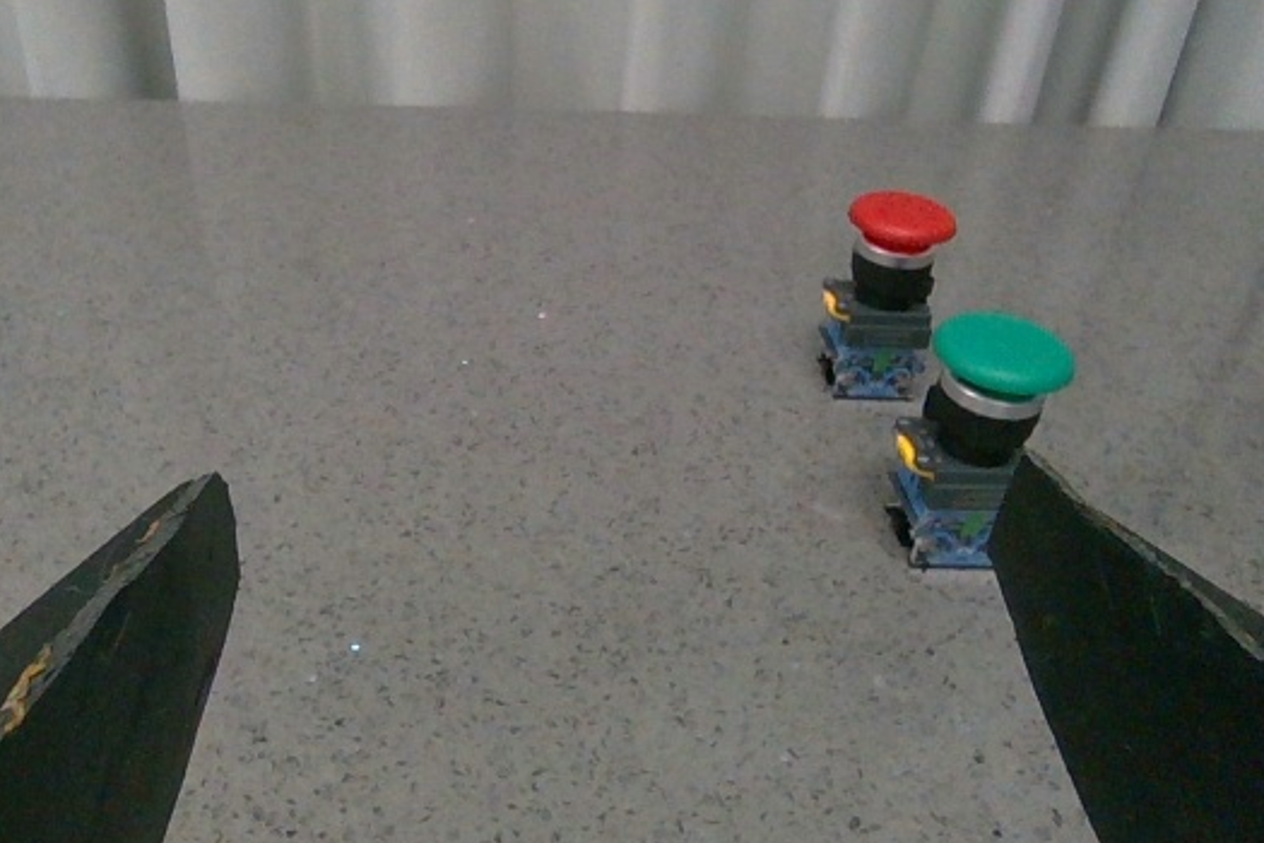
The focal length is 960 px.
Judging by the image, which way, down or up, should the red-capped button near (901, 222) go to reach the green-capped button near (1002, 355)?
down

With the gripper camera view in mind, would the red-capped button near (901, 222) be narrower than 4.7 cm?
yes

